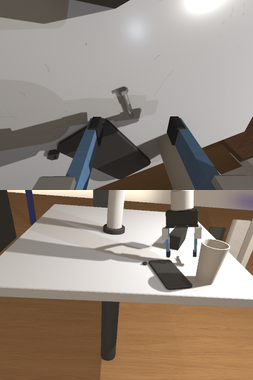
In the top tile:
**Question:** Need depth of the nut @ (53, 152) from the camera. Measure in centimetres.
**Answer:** 14.5 cm

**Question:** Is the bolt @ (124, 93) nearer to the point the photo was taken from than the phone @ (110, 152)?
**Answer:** Yes

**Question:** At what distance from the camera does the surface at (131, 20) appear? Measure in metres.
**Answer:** 0.089 m

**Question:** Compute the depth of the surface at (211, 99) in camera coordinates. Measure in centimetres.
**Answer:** 16.3 cm

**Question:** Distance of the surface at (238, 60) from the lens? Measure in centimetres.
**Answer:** 13.4 cm

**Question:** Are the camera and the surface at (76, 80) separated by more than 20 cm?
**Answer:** No

